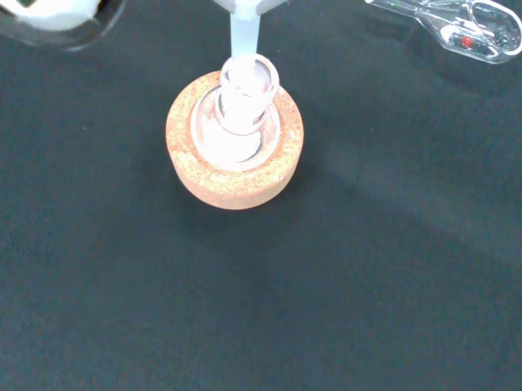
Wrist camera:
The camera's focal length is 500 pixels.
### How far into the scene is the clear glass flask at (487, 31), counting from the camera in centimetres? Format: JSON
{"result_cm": 34.6}

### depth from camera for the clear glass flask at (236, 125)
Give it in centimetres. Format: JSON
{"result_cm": 26.2}

